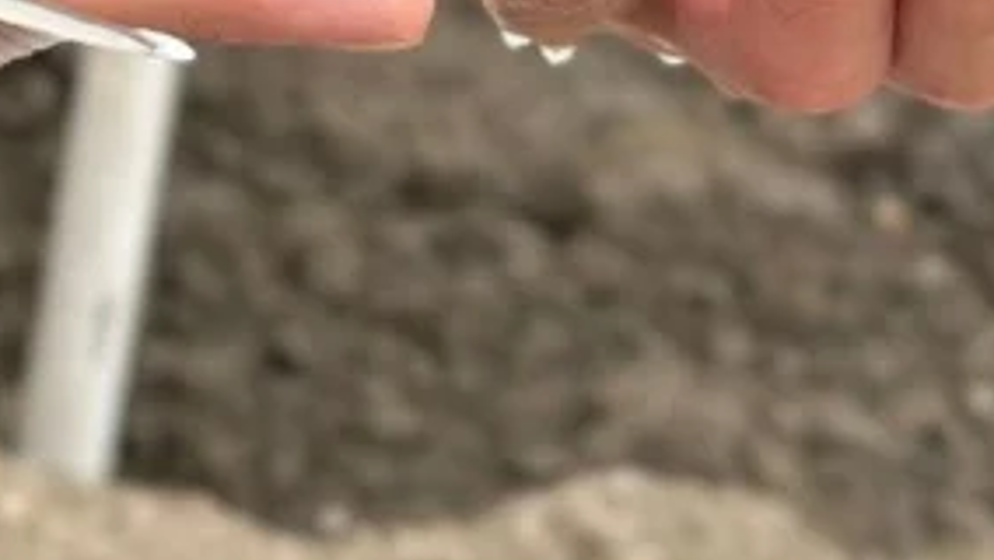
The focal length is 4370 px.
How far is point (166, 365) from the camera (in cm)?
104.6
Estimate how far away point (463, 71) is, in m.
1.140
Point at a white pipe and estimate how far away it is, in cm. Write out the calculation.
Pixel: (99, 260)
Endpoints: (61, 474), (131, 57)
Apparent size = sqrt((131 - 61)^2 + (474 - 57)^2) = 423 px
Actual size ≈ 9.3 cm
Distance = focal length * actual size / apparent size = 4370 * 9.3 / 423 = 96.1 cm
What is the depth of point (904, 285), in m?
1.065
